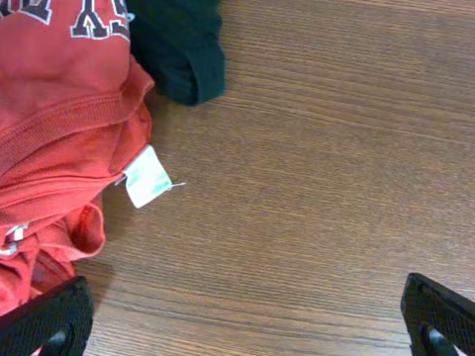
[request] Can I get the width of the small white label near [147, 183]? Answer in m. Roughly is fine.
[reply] 0.03
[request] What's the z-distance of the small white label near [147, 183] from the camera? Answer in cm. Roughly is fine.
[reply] 24
